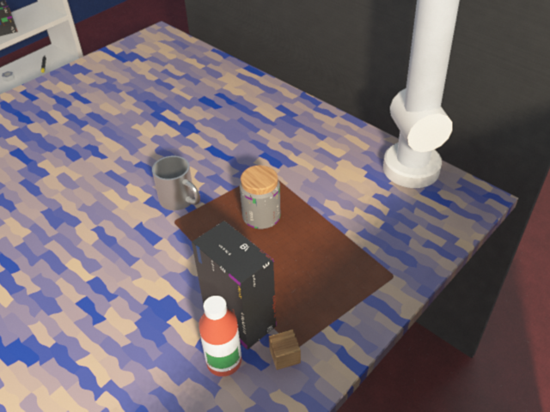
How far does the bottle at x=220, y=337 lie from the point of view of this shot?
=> ~81.6 centimetres.
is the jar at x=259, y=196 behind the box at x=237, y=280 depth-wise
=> Yes.
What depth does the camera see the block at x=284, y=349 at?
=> ~87.2 centimetres.
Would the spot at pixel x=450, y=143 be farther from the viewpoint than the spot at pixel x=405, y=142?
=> Yes.
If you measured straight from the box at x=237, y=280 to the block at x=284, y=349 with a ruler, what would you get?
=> ~14.7 centimetres.
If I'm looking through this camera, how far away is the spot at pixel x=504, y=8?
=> ~106.2 centimetres.
